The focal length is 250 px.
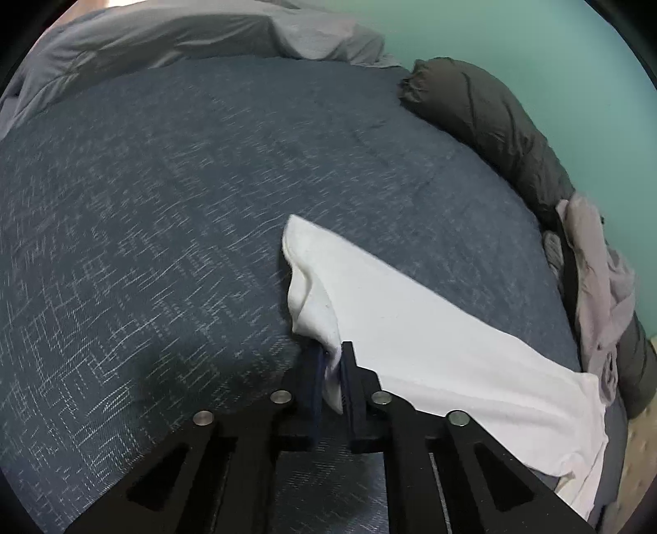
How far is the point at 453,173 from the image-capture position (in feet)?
1.04

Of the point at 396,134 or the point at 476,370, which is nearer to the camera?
the point at 476,370

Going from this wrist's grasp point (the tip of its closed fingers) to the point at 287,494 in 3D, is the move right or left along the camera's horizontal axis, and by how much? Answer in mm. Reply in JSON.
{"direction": "left", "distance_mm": 20}

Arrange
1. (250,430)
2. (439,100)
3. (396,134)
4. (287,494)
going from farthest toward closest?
1. (439,100)
2. (396,134)
3. (287,494)
4. (250,430)

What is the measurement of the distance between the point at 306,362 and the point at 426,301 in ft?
0.35

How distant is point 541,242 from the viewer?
0.40 m

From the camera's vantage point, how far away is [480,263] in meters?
0.22

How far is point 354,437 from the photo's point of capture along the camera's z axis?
0.06m

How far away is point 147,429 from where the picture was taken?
0.257ft

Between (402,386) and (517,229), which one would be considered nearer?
(402,386)

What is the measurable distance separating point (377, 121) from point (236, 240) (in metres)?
0.27

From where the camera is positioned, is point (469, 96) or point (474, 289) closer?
point (474, 289)

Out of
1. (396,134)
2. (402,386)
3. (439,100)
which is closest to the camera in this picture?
(402,386)

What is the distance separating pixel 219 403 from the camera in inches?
3.96

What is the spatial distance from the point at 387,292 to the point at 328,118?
0.20m

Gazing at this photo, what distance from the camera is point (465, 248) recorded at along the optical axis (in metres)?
0.22

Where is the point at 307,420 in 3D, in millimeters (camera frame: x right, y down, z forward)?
(-7, 44, 70)

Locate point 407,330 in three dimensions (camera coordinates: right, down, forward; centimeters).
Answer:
(5.0, 3.3, 15.4)

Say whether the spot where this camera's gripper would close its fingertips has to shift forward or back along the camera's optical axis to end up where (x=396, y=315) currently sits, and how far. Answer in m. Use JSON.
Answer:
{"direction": "forward", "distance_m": 0.025}

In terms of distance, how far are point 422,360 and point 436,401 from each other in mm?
30

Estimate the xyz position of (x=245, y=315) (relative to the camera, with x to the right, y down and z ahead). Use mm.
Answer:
(-44, 19, 127)

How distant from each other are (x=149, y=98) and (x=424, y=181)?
316mm

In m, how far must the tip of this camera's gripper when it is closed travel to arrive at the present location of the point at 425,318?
0.07

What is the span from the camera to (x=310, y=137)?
0.677ft

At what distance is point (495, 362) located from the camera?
166 mm

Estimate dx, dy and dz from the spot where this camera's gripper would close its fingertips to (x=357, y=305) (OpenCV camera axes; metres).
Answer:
(0.017, -0.019, 0.018)

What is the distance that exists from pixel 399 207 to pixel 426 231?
3.1 cm
